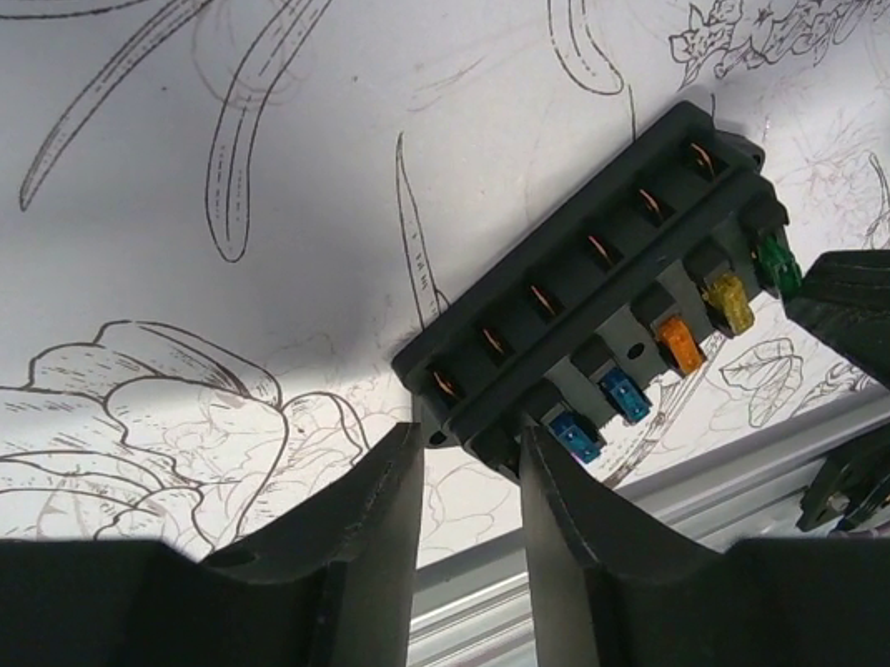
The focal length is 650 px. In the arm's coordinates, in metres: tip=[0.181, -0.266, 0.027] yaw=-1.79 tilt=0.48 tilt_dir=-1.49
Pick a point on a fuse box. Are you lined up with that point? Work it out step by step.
Fuse box: pixel (609, 315)
Going straight down, the gripper lands at: (445, 431)
Gap right in the image ~ 0.038 m
Gap up in the image ~ 0.024 m
Image right, in the arm's axes = (cos(yaw), sin(yaw)) = (cos(-1.79), sin(-1.79)) = (-0.217, -0.976)
Image up, in the arm's axes = (-sin(yaw), cos(yaw)) = (0.976, -0.217)
Move = gap right * image right + gap up * image up = 0.038 * (-0.217, -0.976) + 0.024 * (0.976, -0.217) = (0.015, -0.042) m
New position = tip + move = (0.181, -0.266) + (0.015, -0.042) = (0.196, -0.308) m
Length of the move = sqrt(0.015**2 + (-0.042)**2) = 0.045 m
Lined up (within 0.02 m)? 0.045 >= 0.02, so no
